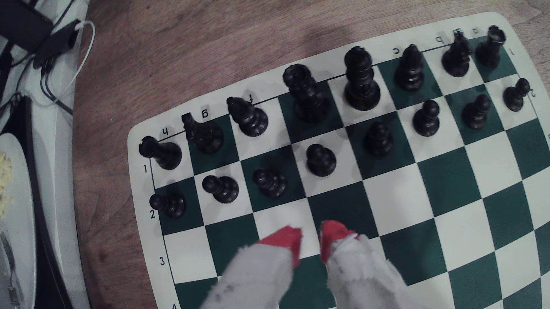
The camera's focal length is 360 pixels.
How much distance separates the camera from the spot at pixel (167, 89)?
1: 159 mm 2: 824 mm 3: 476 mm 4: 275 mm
4
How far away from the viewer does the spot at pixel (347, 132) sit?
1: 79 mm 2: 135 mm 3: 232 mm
3
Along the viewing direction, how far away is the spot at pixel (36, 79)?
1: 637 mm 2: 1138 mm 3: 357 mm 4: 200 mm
3
